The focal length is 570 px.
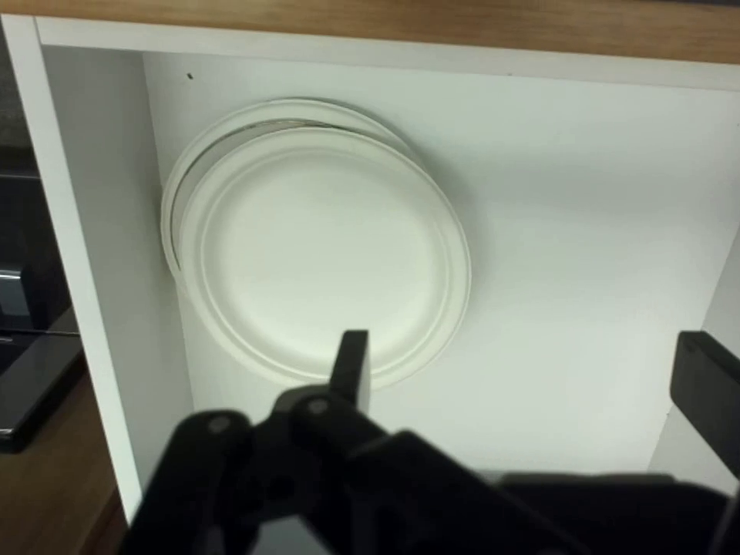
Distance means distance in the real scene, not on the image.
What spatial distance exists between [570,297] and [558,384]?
78mm

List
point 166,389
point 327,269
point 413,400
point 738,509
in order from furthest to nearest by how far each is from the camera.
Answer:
point 413,400 → point 166,389 → point 327,269 → point 738,509

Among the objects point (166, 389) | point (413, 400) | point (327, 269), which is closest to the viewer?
point (327, 269)

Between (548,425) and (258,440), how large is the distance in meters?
0.386

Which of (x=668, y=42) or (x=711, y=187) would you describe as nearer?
(x=668, y=42)

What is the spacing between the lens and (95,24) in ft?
0.747

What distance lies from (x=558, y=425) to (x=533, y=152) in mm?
231

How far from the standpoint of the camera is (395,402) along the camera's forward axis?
17.45 inches

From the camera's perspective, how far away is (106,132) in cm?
29.6

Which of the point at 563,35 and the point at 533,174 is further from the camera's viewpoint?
the point at 533,174

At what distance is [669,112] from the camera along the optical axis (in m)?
0.326

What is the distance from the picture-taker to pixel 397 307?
0.373 metres

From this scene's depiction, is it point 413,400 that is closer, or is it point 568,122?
point 568,122

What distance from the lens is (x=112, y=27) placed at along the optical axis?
8.95 inches

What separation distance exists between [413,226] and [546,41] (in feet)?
0.508

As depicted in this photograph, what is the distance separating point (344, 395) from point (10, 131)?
116.0cm

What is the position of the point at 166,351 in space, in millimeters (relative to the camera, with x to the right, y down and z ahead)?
(-136, 50, 391)

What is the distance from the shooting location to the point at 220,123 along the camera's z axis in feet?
1.084

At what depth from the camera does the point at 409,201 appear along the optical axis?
1.099ft

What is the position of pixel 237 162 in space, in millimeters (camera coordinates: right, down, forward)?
(-74, -65, 325)

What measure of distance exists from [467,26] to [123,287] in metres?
0.230

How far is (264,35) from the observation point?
221 mm

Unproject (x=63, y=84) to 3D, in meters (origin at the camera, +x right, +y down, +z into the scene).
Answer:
(-0.133, -0.084, 0.256)
